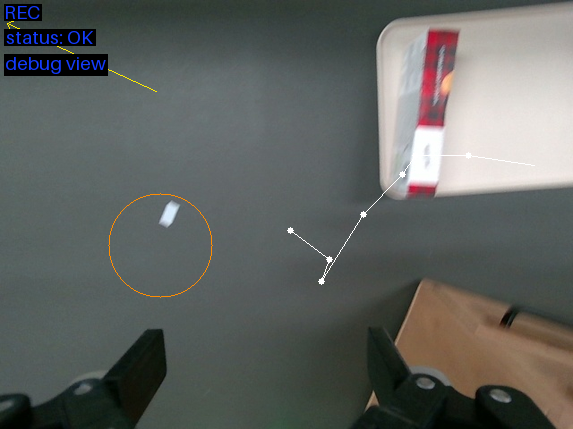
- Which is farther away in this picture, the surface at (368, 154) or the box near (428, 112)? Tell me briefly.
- the surface at (368, 154)
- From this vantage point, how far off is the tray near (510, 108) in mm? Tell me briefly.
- It's about 542 millimeters away.
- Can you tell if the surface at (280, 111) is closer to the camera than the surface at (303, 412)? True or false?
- true
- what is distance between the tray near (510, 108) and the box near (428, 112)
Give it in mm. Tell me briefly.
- They're about 204 millimeters apart.
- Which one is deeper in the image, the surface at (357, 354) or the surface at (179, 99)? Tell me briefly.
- The surface at (357, 354) is more distant.
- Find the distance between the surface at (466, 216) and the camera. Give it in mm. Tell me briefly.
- Approximately 582 millimeters.
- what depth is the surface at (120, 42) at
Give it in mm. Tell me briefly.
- It's roughly 531 millimeters from the lens.
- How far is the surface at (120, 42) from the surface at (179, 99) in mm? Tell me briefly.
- That's roughly 121 millimeters.
